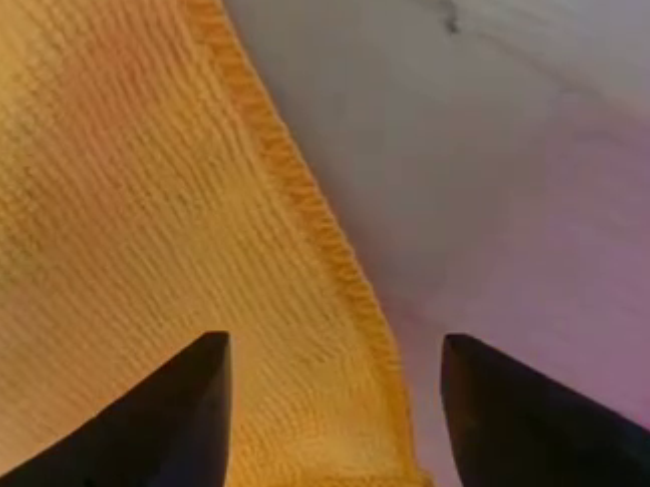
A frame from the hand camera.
**Question:** which is nearer, the spot at pixel (506,461) or the spot at pixel (253,269)
**Answer:** the spot at pixel (506,461)

**Question:** What's the depth of the spot at pixel (159,465) in this frame (mm)?
**Answer:** 61 millimetres

**Question:** What's the depth of the spot at pixel (35,55) in this frame (mm)?
**Answer:** 102 millimetres

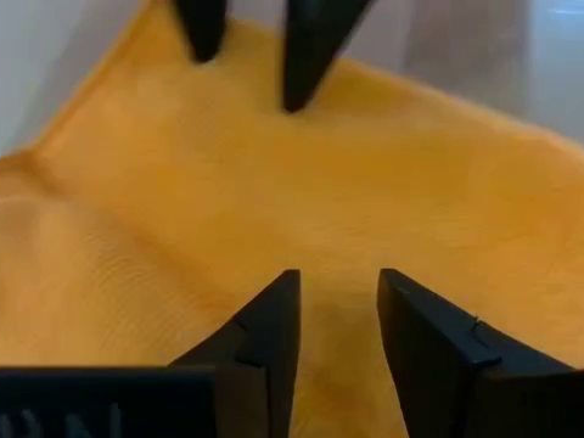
**Question:** which is nearer, the spot at pixel (405,331) or the spot at pixel (65,189)
**Answer:** the spot at pixel (405,331)

**Question:** What's the depth of the spot at pixel (252,214) in this frame (mm)?
**Answer:** 134 millimetres

**Question:** What's the depth of the spot at pixel (396,360) in this frame (mm)?
**Answer:** 91 millimetres

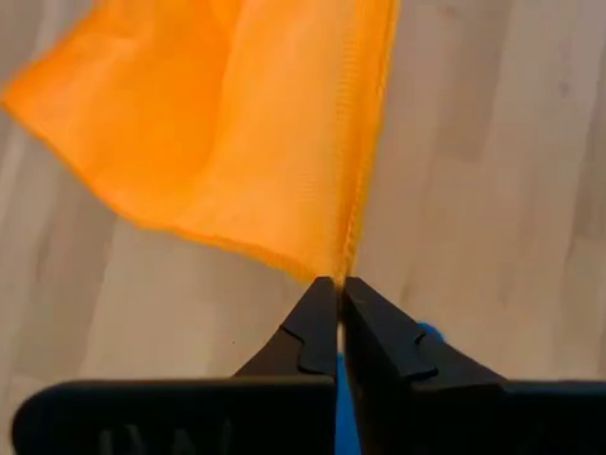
**Question:** which is nearer, the spot at pixel (576,175) or the spot at pixel (320,364)
**Answer:** the spot at pixel (320,364)

**Question:** What's the depth of the spot at pixel (389,92) in this frame (mm)?
**Answer:** 350 millimetres

**Question:** What's the depth of the spot at pixel (552,245) in this frame (mm)?
**Answer:** 360 millimetres

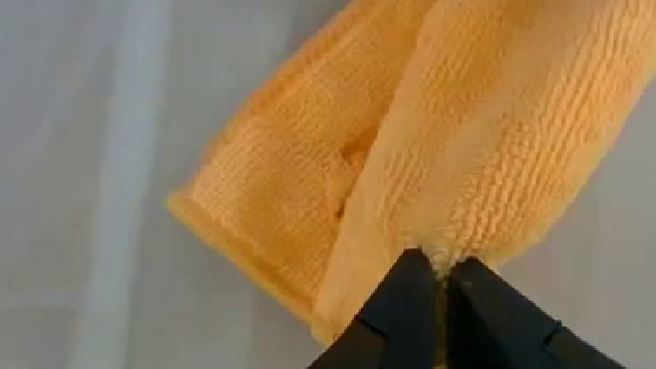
**Question:** What's the depth of the spot at pixel (146,122) in this frame (mm)?
**Answer:** 160 millimetres

**Question:** What's the depth of the spot at pixel (278,260) in this frame (mm)?
**Answer:** 152 millimetres

